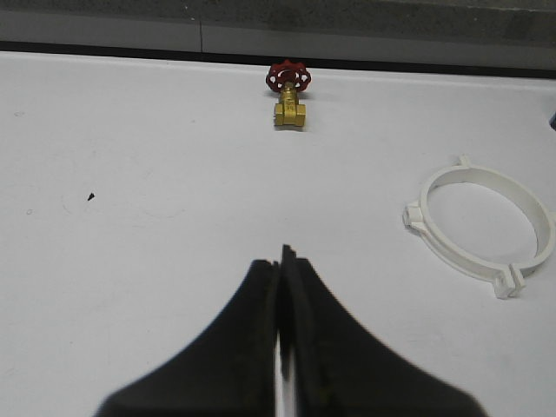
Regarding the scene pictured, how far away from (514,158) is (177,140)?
1.212ft

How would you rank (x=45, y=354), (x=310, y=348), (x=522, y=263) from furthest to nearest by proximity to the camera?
1. (x=522, y=263)
2. (x=45, y=354)
3. (x=310, y=348)

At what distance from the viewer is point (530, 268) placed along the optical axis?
370 mm

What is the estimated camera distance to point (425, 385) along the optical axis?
0.064m

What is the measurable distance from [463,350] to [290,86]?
1.034ft

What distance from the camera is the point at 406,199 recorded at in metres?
0.424

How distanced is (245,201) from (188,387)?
0.346 m

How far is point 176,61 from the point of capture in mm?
547

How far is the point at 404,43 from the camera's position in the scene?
1.778ft

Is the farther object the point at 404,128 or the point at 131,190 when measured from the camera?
the point at 404,128

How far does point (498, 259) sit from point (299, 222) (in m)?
0.181

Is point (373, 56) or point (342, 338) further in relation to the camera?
point (373, 56)

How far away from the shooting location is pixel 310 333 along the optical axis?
0.080 meters

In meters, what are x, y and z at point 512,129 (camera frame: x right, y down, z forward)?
(0.275, -0.070, 0.507)

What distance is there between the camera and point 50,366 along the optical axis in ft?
0.978

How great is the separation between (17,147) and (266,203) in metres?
0.256

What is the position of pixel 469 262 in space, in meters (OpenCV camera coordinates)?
(0.162, 0.062, 0.364)

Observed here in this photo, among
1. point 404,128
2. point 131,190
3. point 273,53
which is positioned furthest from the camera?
point 273,53

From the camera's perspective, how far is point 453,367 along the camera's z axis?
31.9 cm

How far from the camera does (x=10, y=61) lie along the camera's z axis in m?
0.519

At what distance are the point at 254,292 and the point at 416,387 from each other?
47mm

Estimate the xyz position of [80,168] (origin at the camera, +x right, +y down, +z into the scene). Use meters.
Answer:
(-0.193, -0.021, 0.418)

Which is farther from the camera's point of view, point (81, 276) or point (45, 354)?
point (81, 276)
